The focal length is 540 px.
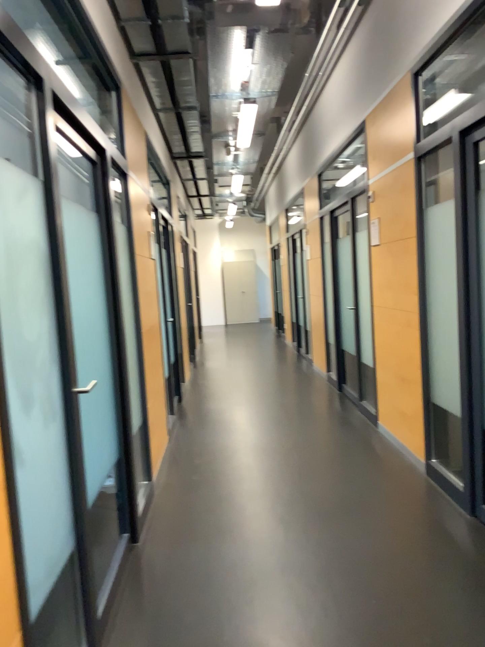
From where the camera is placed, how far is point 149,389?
3709 mm

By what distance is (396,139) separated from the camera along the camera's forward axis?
11.7 feet

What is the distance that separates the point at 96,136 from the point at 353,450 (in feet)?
9.41

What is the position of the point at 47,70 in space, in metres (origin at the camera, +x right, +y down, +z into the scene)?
(-0.66, -0.84, 1.80)

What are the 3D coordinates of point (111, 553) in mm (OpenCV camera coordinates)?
(-650, 1138, 2635)

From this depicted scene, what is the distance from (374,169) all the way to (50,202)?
9.25 feet

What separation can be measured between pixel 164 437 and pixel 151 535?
54.1 inches

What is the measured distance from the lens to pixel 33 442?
4.97 feet

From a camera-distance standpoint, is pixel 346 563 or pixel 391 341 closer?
pixel 346 563

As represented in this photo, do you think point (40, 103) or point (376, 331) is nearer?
point (40, 103)

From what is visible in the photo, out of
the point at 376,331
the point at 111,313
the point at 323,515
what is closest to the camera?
the point at 111,313

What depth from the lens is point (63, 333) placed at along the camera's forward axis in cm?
184

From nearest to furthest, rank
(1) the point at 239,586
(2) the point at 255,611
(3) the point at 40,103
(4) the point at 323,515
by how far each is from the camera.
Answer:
(3) the point at 40,103 < (2) the point at 255,611 < (1) the point at 239,586 < (4) the point at 323,515

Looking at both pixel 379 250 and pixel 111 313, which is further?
pixel 379 250

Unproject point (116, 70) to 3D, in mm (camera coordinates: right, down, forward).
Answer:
(-828, -1631, 3490)

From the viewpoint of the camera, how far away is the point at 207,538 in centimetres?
283

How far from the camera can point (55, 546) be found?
5.54 feet

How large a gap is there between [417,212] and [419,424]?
142cm

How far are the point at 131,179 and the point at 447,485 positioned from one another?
2.76 m

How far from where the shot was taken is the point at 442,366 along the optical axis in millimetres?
3174

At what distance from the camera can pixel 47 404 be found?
1.69 m

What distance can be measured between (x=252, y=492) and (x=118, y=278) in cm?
158

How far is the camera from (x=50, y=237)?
1799 millimetres
